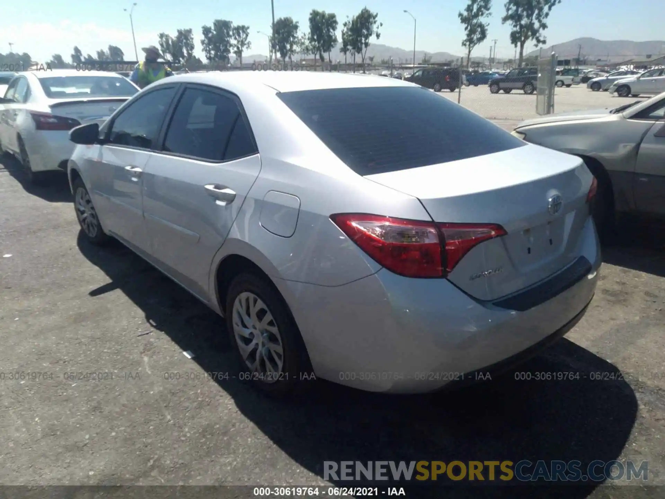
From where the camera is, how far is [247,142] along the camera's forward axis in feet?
9.25

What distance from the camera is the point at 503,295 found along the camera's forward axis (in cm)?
225

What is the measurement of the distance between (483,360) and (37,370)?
262 centimetres

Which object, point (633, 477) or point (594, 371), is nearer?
point (633, 477)

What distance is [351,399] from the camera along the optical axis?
2.87 m

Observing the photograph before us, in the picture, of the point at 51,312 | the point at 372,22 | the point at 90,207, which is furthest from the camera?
the point at 372,22

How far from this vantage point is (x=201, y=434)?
2617mm

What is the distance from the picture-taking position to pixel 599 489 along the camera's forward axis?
223 centimetres

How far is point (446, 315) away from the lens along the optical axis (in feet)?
6.81

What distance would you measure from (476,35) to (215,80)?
82.5 m

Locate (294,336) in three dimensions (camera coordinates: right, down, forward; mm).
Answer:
(-178, 413, 2492)

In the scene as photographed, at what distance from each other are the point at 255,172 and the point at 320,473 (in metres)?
1.47

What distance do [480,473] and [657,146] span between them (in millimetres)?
3550

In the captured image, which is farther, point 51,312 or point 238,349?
point 51,312

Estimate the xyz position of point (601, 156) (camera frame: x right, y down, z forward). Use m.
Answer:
(2.48, -0.86, 4.85)

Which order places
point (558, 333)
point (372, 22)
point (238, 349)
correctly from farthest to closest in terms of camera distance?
point (372, 22) > point (238, 349) > point (558, 333)

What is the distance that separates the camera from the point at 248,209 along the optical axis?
2.62 metres

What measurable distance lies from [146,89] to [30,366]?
2.12 m

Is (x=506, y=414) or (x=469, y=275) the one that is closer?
(x=469, y=275)

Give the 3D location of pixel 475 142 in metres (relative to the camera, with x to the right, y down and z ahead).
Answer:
(0.78, -0.59, 2.89)

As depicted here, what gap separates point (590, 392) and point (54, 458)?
2755 mm

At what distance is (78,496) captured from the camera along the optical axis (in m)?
2.25

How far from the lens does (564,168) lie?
2662 millimetres
